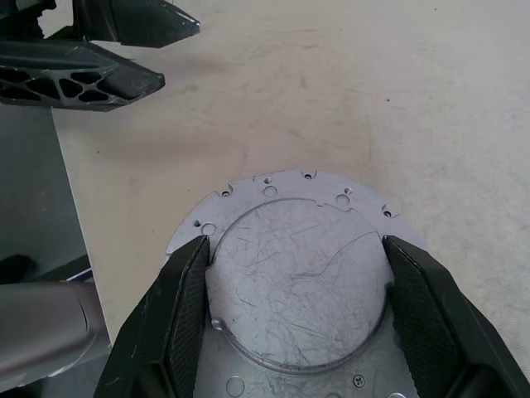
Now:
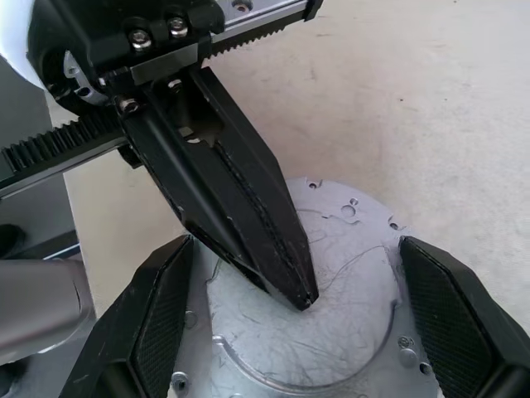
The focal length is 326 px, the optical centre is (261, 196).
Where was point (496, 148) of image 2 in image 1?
[482, 138]
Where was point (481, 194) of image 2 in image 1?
[470, 182]
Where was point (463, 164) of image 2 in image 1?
[451, 156]
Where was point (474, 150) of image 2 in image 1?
[462, 142]
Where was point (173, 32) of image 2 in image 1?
moved
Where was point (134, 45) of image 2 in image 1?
moved
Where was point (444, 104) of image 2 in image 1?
[429, 101]
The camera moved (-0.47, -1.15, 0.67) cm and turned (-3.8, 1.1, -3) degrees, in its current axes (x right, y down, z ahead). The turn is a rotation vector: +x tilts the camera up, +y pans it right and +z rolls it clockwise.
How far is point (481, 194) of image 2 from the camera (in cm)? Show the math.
Same point in image 1: (470, 182)
Lens distortion: small
Corrected for the turn = (470, 182) rotated by (3.8, -1.1, 3) degrees = (463, 171)
Parallax in y = 171 − 194 = -23 px
Pixels from centre = 171 − 196 = -25 px
Depth = (focal length × move down − pixels from centre × move ahead) / parallax = (326 × (-1.15) − (-25) × 0.67) / (-23) = (-374.9 − (-16.75)) / (-23) = -358.15 / (-23) = 15.6 cm
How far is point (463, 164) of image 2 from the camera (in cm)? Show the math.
Same point in image 1: (451, 156)
Lens distortion: small
Corrected for the turn = (451, 156) rotated by (3.8, -1.1, 3) degrees = (447, 144)
Parallax in y = 144 − 164 = -20 px
Pixels from centre = 144 − 196 = -52 px
Depth = (focal length × move down − pixels from centre × move ahead) / parallax = (326 × (-1.15) − (-52) × 0.67) / (-20) = (-374.9 − (-34.84)) / (-20) = -340.06 / (-20) = 17.0 cm
